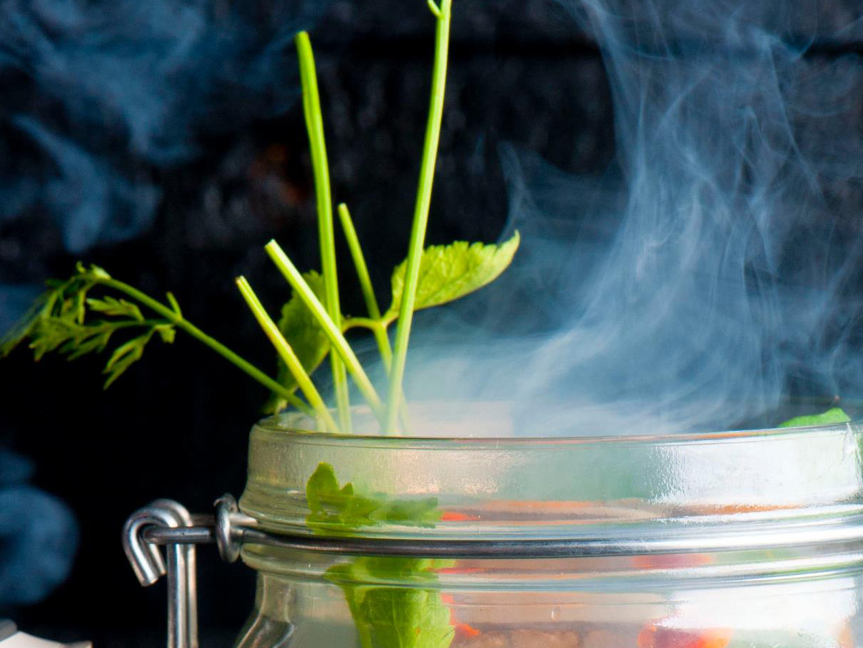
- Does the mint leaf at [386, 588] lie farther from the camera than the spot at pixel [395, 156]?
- No
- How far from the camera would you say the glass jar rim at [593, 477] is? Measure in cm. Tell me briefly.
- 24.2 cm, roughly.
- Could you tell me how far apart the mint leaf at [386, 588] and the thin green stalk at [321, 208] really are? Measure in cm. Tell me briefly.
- Straight line: 6.1 cm.
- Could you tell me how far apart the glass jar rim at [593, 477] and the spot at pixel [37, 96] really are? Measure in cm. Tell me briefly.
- approx 16.4 cm
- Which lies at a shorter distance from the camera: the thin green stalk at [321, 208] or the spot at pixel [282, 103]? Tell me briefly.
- Should be the thin green stalk at [321, 208].
